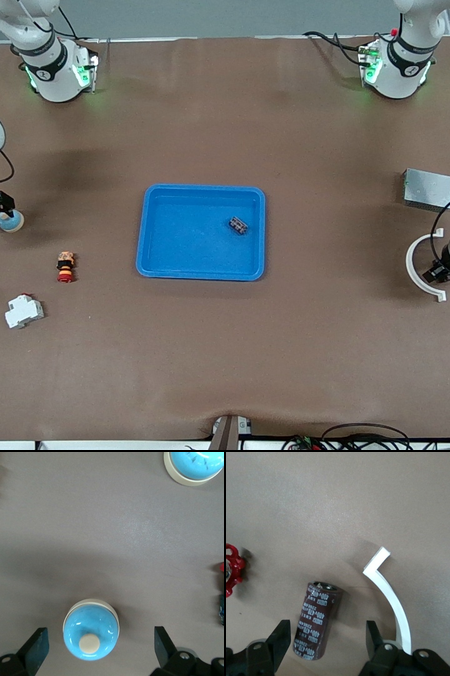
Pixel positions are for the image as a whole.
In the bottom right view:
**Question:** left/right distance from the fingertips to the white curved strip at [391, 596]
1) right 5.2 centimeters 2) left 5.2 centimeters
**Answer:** 1

